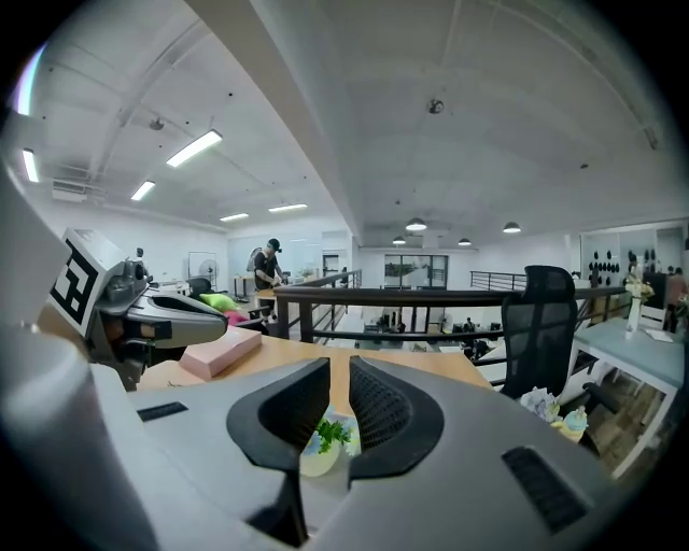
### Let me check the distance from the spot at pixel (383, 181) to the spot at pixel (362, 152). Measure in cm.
roughly 132.4 cm

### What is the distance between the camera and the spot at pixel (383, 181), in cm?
roughly 401.0 cm

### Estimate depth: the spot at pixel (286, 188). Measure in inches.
roughly 179.1 in

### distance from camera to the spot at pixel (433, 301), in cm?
roughly 70.4 cm

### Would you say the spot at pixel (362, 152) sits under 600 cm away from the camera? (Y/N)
Y

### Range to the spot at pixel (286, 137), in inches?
roughly 96.9 in

